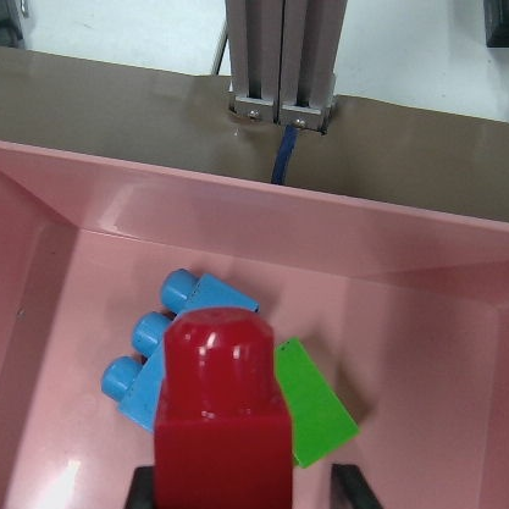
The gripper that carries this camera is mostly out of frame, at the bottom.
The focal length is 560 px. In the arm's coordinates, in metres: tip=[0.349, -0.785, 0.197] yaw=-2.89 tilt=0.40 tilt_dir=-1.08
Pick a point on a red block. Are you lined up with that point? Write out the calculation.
Red block: pixel (223, 460)
Spot straight below the gripper: (247, 501)
Gap right in the picture ~ -0.003 m
Gap up in the picture ~ 0.011 m
Picture right, in the arm's axes = (cos(yaw), sin(yaw)) = (cos(-2.89), sin(-2.89)) = (-0.969, -0.249)
Picture up, in the arm's axes = (-sin(yaw), cos(yaw)) = (0.249, -0.969)
Move = gap right * picture right + gap up * picture up = -0.003 * (-0.969, -0.249) + 0.011 * (0.249, -0.969) = (0.006, -0.010) m
Target = tip + move = (0.349, -0.785) + (0.006, -0.010) = (0.355, -0.795) m
Length of the move = sqrt(0.006**2 + (-0.010)**2) = 0.012 m
Lined up (within 0.02 m)? 0.012 < 0.02, so yes
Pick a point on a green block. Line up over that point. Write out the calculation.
Green block: pixel (321, 421)
Spot straight below the gripper: (247, 501)
Gap right in the picture ~ 0.037 m
Gap up in the picture ~ 0.031 m
Picture right, in the arm's axes = (cos(yaw), sin(yaw)) = (cos(-2.89), sin(-2.89)) = (-0.969, -0.249)
Picture up, in the arm's axes = (-sin(yaw), cos(yaw)) = (0.249, -0.969)
Move = gap right * picture right + gap up * picture up = 0.037 * (-0.969, -0.249) + 0.031 * (0.249, -0.969) = (-0.028, -0.039) m
Target = tip + move = (0.349, -0.785) + (-0.028, -0.039) = (0.321, -0.824) m
Length of the move = sqrt((-0.028)**2 + (-0.039)**2) = 0.048 m
Lined up before the move (within 0.02 m)? 0.048 >= 0.02, so no
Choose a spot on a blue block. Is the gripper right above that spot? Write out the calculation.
Blue block: pixel (132, 383)
Spot straight below the gripper: (247, 501)
Gap right in the picture ~ -0.069 m
Gap up in the picture ~ 0.055 m
Picture right, in the arm's axes = (cos(yaw), sin(yaw)) = (cos(-2.89), sin(-2.89)) = (-0.969, -0.249)
Picture up, in the arm's axes = (-sin(yaw), cos(yaw)) = (0.249, -0.969)
Move = gap right * picture right + gap up * picture up = -0.069 * (-0.969, -0.249) + 0.055 * (0.249, -0.969) = (0.081, -0.036) m
Target = tip + move = (0.349, -0.785) + (0.081, -0.036) = (0.430, -0.821) m
Length of the move = sqrt(0.081**2 + (-0.036)**2) = 0.089 m
Lined up (within 0.02 m)? 0.089 >= 0.02, so no
